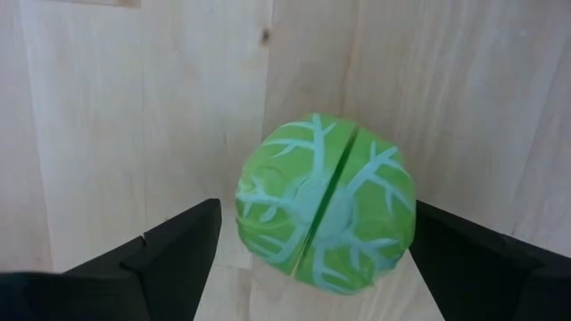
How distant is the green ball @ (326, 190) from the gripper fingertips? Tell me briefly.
The Euclidean distance from the gripper fingertips to the green ball @ (326, 190) is 0.046m.
